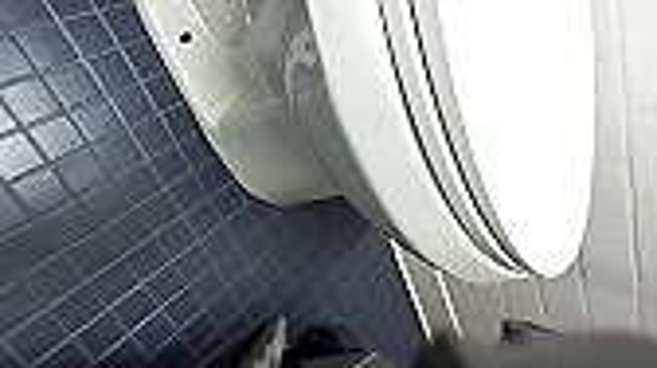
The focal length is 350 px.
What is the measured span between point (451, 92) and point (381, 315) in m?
0.815

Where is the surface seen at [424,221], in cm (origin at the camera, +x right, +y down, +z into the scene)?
(8.9, 2.4, 30.9)

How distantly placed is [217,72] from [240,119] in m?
0.110

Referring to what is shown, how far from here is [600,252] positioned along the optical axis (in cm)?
60.0

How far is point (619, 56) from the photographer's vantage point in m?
0.445

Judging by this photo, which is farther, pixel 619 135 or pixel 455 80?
pixel 619 135

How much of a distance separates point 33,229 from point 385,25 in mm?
501

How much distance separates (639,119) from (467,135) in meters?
0.396

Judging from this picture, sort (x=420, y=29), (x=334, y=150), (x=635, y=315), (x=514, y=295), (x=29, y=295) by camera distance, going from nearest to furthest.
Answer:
(x=420, y=29) < (x=334, y=150) < (x=29, y=295) < (x=635, y=315) < (x=514, y=295)

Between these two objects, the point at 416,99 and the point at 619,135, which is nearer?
the point at 416,99

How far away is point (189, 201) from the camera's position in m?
0.595

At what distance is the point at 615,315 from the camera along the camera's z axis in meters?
0.645

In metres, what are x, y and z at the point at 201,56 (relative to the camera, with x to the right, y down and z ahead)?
(-0.202, -0.226, 0.578)

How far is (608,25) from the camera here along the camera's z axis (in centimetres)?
43.6

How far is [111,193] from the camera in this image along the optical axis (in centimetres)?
51.8

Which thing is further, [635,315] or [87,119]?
[635,315]

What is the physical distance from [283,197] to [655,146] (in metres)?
0.557

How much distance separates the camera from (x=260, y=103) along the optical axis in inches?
20.50

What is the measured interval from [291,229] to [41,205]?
416 millimetres

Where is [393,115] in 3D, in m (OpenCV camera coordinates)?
(0.050, -0.057, 0.255)

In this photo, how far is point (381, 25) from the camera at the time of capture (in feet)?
0.762

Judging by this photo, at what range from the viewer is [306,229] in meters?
0.766

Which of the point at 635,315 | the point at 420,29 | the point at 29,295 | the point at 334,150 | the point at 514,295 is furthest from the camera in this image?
the point at 514,295
